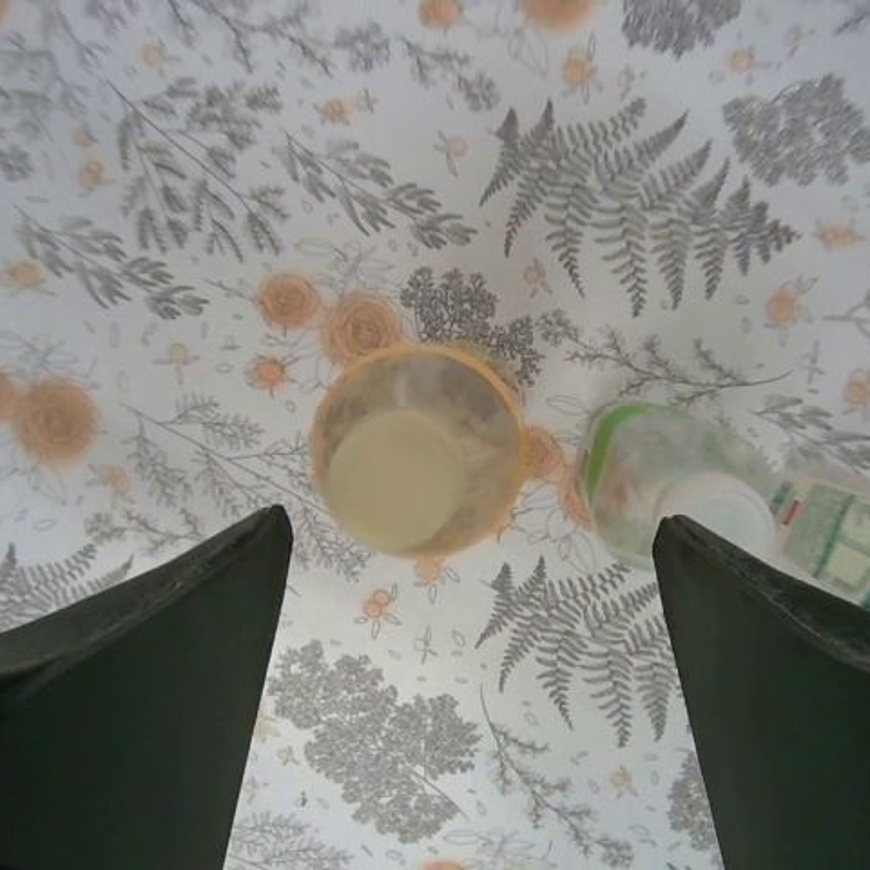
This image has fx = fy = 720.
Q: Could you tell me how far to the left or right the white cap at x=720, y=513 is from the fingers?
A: 7.3 centimetres to the right
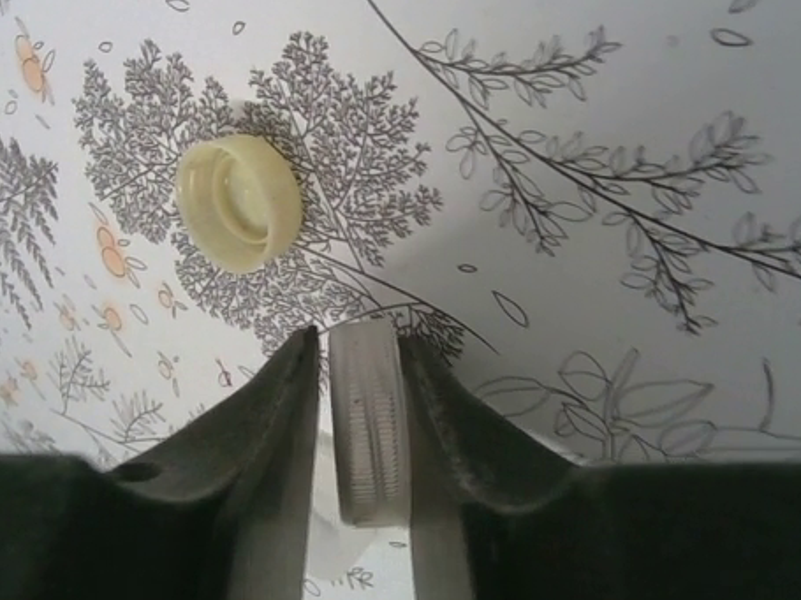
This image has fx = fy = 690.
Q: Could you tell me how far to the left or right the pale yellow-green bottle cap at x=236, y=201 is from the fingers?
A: 2.9 centimetres to the left
